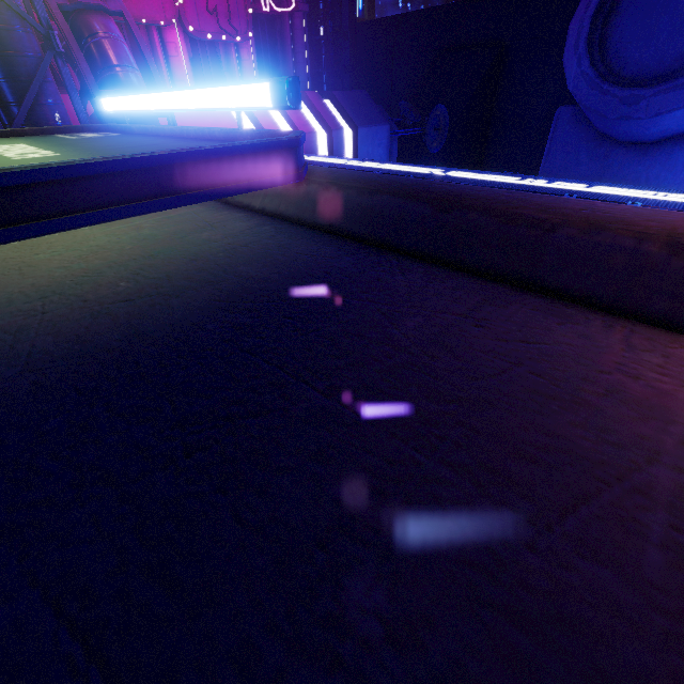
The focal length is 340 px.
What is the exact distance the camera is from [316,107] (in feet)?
74.9

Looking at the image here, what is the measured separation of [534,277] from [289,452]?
6.49 ft

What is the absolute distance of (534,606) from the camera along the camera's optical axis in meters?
0.88

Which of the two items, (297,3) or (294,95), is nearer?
(294,95)

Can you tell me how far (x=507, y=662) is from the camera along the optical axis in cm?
79

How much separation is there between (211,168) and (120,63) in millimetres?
11631

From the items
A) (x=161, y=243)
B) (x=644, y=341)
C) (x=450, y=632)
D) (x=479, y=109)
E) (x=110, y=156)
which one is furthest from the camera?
(x=479, y=109)

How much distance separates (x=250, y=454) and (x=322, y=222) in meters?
2.74

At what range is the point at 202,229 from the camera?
12.0 feet

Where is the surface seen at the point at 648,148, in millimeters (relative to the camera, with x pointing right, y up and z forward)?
(13304, 8428, 14859)

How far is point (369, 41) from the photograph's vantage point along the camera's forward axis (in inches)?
2058

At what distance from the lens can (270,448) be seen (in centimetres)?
131

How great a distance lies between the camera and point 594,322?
1952 mm

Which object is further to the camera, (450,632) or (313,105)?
(313,105)

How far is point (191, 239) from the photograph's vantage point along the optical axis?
3363 millimetres

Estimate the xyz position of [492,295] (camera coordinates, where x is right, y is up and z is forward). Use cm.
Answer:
(99, 31, 225)

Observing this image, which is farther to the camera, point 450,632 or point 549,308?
point 549,308

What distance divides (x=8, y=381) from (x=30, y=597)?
47.5 inches

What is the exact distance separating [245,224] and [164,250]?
36.7 inches

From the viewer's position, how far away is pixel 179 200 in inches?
111

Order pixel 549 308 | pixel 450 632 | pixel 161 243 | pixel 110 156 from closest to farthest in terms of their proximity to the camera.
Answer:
pixel 450 632 → pixel 549 308 → pixel 110 156 → pixel 161 243

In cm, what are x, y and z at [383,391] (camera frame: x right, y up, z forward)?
(19, -22, 154)

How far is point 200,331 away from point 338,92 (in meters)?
28.9
